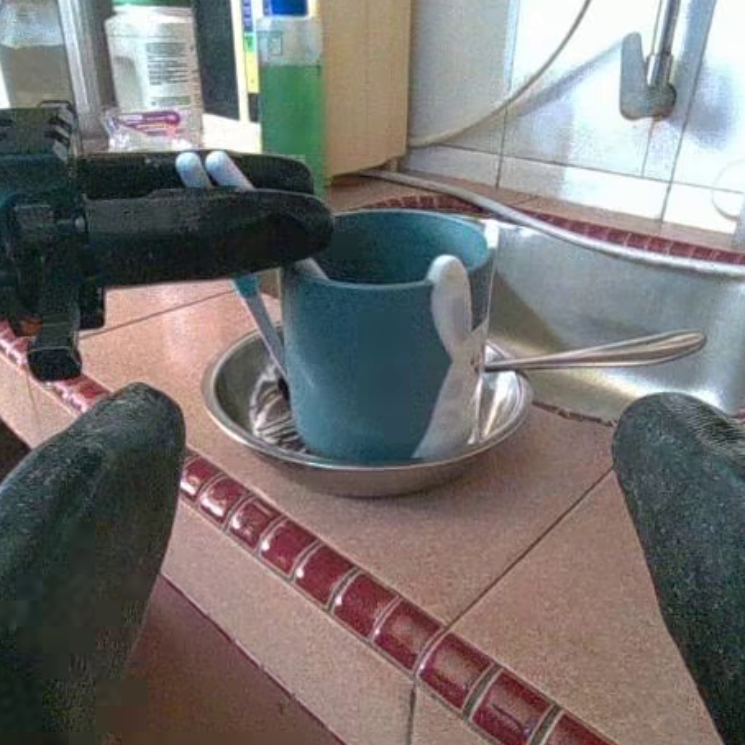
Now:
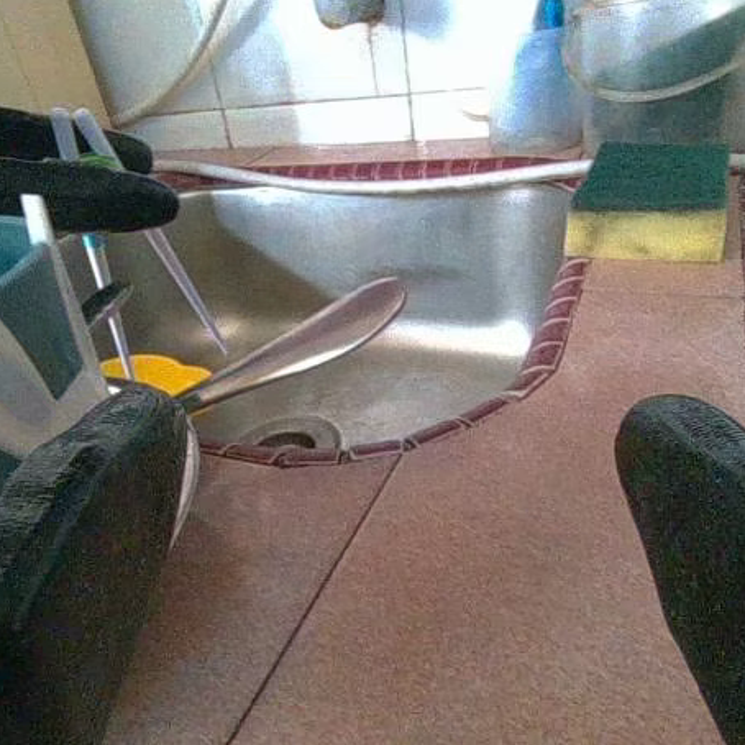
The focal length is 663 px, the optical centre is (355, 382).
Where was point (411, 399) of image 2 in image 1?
hidden
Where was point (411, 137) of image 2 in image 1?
[660, 216]
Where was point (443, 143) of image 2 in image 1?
[687, 229]
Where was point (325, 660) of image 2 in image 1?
[596, 514]
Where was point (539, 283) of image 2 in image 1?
[741, 366]
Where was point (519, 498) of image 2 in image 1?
hidden
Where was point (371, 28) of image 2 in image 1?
[655, 122]
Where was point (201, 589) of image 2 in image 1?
[514, 462]
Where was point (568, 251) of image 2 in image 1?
out of view
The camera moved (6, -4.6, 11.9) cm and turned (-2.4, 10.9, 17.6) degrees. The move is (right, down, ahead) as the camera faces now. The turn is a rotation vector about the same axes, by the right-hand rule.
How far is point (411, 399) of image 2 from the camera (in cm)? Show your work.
In image 1: hidden, so can't triangulate
Estimated depth ≈ 50.7 cm
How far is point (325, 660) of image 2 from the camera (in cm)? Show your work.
In image 1: (596, 514)
Lens distortion: small
Corrected for the turn = (596, 514) rotated by (2.4, -10.9, -17.6) degrees = (484, 424)
Disparity in y = 424 - 660 = -236 px
Pixels from centre = 424 - 382 = 42 px
Depth = (focal length · move down - pixels from centre · move ahead) / disparity = (663 · (-4.6) - 42 · 11.9) / (-236) = (-3049.8 - 499.8) / (-236) = -3549.6 / (-236) = 15.0 cm
